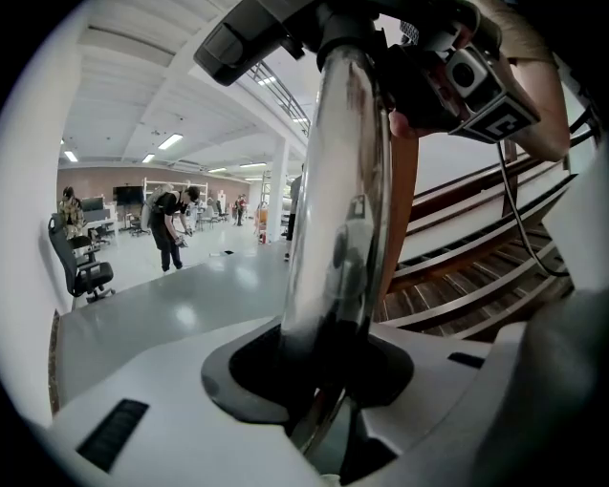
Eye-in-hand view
Depth estimate for the point at (243, 295), please.
Options: 30 centimetres | 63 centimetres | 130 centimetres | 268 centimetres
Answer:
130 centimetres
Depth estimate for the point at (279, 139), please.
Options: 168 centimetres | 284 centimetres
Answer:
284 centimetres
Depth estimate for the point at (409, 154), please.
Options: 122 centimetres | 260 centimetres | 57 centimetres | 27 centimetres
Answer:
27 centimetres
Depth estimate for the point at (205, 126), please.
Options: 409 centimetres | 235 centimetres
Answer:
235 centimetres
